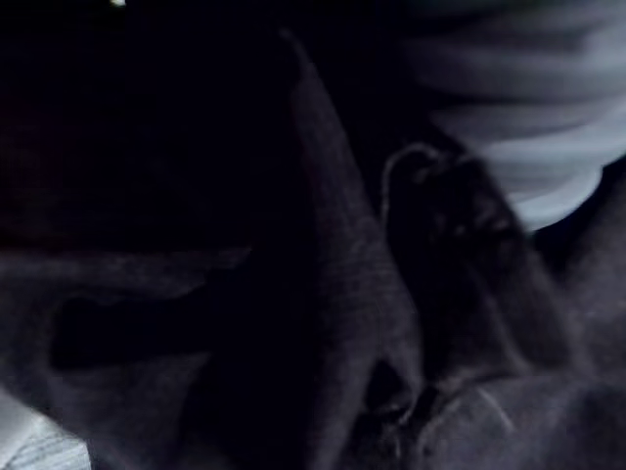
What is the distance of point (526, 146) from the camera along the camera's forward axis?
6.4 centimetres

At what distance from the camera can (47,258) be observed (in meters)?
0.045

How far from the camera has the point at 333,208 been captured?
51 millimetres

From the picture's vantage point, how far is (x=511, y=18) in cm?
5.2

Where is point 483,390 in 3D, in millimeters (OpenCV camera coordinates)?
(31, 28, 57)

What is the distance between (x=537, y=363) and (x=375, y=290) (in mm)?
31

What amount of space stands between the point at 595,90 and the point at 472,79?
0.024 meters

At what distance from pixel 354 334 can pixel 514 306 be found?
0.029m

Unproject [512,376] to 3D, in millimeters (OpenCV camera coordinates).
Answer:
(33, 23, 51)

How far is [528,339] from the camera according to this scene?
0.051m

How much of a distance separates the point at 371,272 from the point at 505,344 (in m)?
0.027

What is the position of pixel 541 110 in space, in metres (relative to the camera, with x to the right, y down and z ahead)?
(0.045, -0.027, 0.060)

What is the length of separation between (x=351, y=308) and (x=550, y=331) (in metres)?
0.035

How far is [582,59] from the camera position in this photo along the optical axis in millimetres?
54

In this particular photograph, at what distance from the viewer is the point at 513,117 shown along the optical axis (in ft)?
0.203

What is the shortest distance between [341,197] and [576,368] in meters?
0.049

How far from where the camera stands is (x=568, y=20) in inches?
2.07

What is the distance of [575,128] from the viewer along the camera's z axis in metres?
0.063
